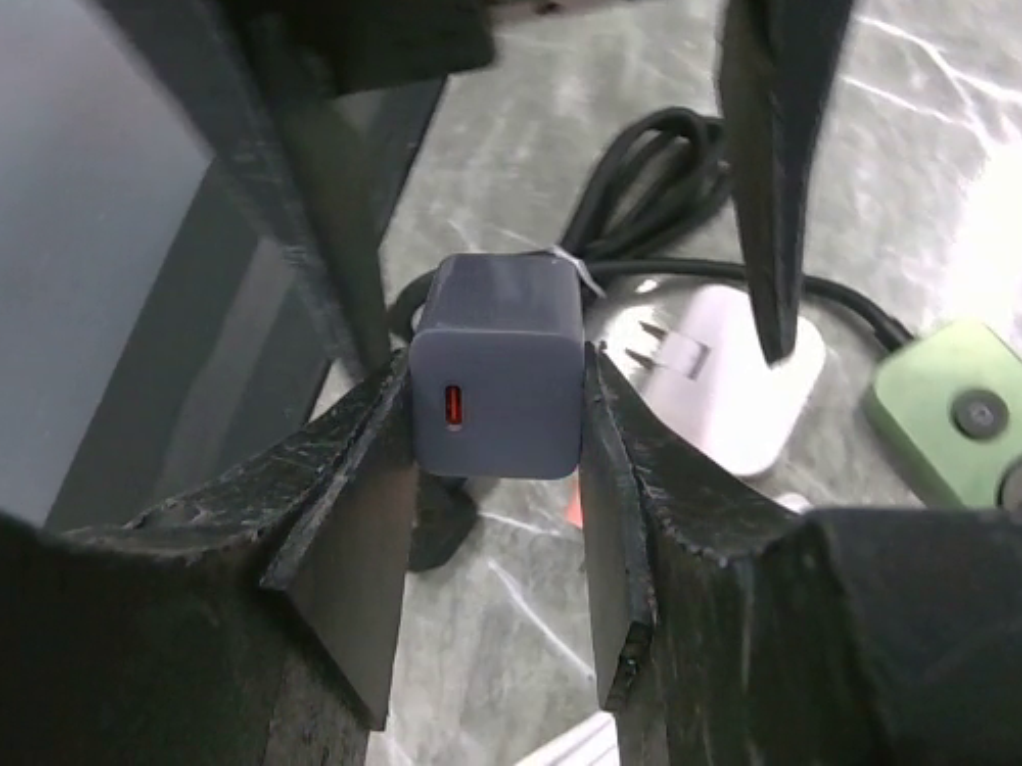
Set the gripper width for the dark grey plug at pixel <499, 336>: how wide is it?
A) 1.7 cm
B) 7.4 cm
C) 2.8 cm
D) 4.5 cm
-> C)
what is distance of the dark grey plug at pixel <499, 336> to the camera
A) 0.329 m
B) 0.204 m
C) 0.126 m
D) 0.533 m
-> C)
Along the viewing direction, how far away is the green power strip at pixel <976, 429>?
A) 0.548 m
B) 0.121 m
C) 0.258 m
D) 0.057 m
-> C)
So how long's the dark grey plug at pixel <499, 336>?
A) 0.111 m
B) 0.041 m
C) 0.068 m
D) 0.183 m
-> B)
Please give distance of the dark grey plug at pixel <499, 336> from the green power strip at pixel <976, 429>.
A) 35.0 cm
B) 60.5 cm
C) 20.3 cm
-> C)
